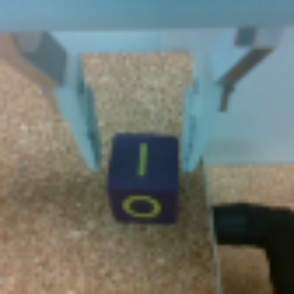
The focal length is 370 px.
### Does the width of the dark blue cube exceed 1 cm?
Yep.

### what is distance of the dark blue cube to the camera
That's 18.0 cm.

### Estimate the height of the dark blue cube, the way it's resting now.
Its top is 4.1 cm up.

